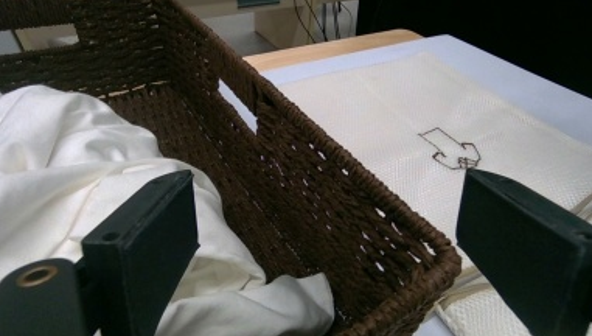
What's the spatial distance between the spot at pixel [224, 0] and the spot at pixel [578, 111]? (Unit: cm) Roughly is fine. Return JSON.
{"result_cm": 132}

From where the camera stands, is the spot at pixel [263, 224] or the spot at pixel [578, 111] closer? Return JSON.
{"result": "spot at pixel [263, 224]"}

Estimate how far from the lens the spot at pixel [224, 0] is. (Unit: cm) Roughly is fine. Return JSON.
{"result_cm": 140}

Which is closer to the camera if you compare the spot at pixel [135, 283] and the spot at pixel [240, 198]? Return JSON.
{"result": "spot at pixel [135, 283]"}

